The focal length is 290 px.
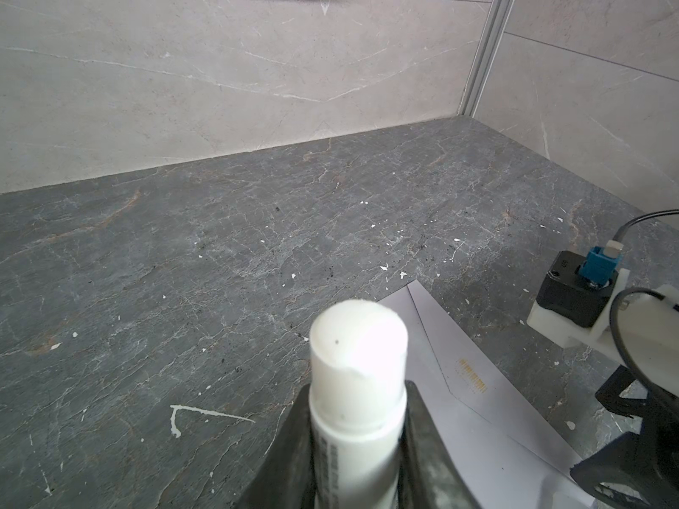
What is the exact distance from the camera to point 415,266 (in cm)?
36.2

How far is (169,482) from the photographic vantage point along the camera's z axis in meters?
0.22

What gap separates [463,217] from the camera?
1.424 ft

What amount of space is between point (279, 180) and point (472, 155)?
40.7cm

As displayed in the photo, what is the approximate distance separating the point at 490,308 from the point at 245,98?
495 mm

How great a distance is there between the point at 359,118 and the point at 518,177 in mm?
354

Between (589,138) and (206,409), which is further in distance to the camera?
(589,138)

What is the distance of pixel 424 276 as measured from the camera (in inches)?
13.81

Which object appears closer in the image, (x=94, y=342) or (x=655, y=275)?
(x=94, y=342)

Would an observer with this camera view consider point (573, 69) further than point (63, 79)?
Yes

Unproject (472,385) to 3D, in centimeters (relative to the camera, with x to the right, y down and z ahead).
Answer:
(12.5, 11.4, 26.3)

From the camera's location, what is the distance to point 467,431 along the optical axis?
0.24 m

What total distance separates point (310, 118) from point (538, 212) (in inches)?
17.97

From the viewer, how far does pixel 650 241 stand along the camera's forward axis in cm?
42.2

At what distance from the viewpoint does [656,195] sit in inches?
19.61

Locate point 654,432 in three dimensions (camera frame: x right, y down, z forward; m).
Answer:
(0.161, 0.085, 0.138)

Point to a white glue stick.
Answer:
(357, 352)

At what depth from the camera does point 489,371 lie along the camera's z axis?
10.75 inches
